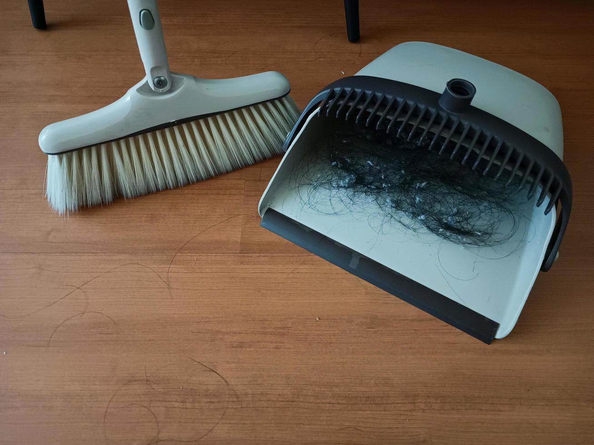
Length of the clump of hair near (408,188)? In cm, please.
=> 21.4 centimetres.
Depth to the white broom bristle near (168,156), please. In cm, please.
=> 74.9 centimetres.
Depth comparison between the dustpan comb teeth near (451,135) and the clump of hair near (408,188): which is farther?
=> The clump of hair.
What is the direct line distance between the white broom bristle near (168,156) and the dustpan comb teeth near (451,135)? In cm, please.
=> 27.9 centimetres.
